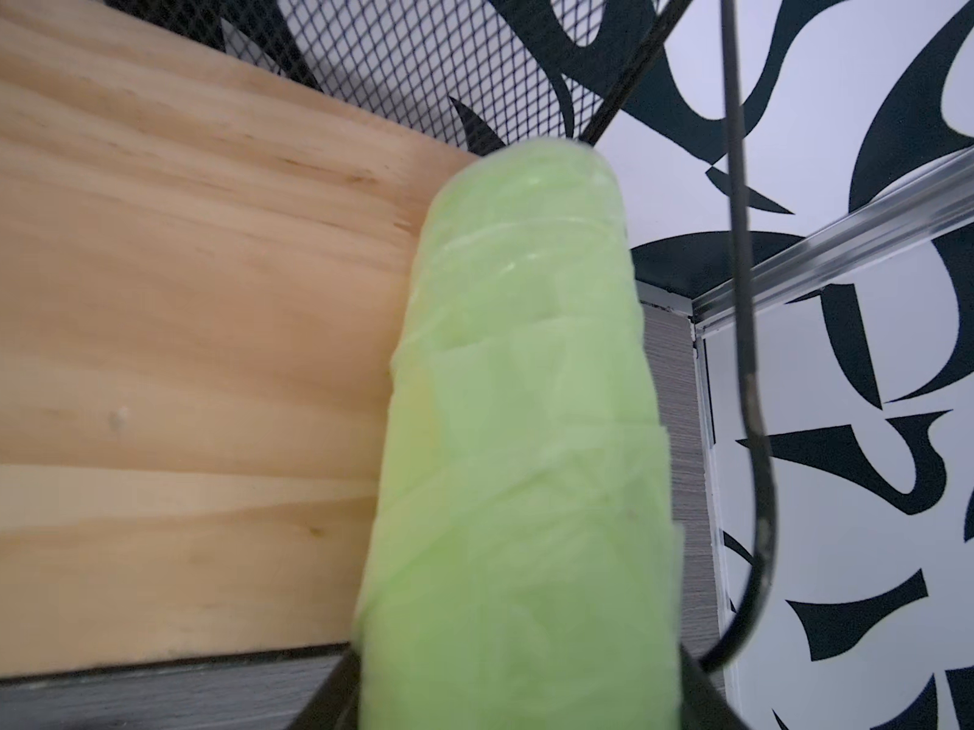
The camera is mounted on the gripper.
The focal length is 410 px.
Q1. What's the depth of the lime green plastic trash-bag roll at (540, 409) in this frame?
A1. ~0.073 meters.

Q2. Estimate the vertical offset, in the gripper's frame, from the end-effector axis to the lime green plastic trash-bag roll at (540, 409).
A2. 0.049 meters up.

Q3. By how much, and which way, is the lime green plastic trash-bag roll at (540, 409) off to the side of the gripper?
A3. 0.002 meters to the right.

